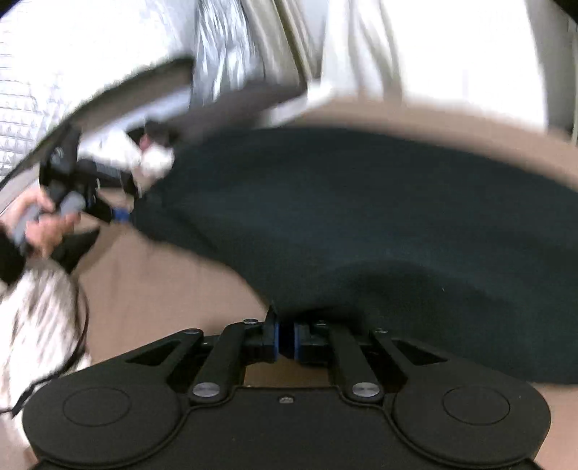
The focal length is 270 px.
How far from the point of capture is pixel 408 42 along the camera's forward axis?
1.726ft

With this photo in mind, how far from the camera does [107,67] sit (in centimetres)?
66.4

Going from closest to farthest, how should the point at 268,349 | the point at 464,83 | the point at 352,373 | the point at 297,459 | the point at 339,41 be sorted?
the point at 297,459 < the point at 352,373 < the point at 268,349 < the point at 464,83 < the point at 339,41

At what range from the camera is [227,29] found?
85.0 cm

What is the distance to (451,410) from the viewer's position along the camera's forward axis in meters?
0.045

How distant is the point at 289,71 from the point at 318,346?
4.164 ft

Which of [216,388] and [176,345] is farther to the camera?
[176,345]

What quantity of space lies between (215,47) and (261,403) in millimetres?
1300

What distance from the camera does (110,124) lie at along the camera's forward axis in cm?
85.5

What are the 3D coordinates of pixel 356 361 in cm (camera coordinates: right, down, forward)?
(2.0, 3.0, 7.2)

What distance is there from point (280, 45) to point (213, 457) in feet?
4.339

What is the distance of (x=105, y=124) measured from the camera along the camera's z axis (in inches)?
33.07

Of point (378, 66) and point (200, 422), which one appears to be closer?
point (200, 422)

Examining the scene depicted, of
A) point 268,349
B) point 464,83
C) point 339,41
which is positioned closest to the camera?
point 268,349

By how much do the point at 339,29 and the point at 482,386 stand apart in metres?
1.023

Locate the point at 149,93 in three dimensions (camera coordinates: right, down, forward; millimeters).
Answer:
(-576, -690, 885)

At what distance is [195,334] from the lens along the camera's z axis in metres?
0.090

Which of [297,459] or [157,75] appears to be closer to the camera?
[297,459]

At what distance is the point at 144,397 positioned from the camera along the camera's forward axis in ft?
0.167

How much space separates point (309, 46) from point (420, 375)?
1.318m

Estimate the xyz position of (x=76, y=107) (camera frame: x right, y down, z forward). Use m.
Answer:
(-0.767, -0.544, 0.649)

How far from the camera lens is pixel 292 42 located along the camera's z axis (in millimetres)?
949

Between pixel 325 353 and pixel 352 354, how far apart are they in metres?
0.019
